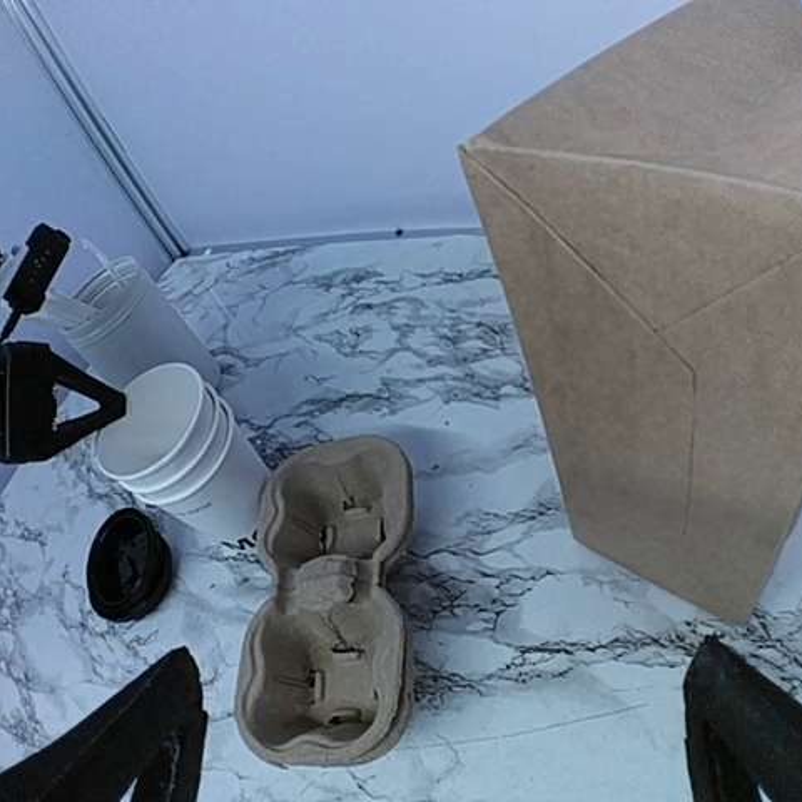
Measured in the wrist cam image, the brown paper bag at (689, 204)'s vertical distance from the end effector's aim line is 74mm up.
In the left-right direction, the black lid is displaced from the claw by 262mm to the left.
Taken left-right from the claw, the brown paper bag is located 60mm to the right.
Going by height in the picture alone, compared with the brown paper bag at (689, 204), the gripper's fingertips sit lower.
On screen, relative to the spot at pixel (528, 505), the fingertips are lower.
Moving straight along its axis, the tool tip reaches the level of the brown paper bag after 72mm.
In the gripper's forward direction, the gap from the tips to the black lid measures 254mm.
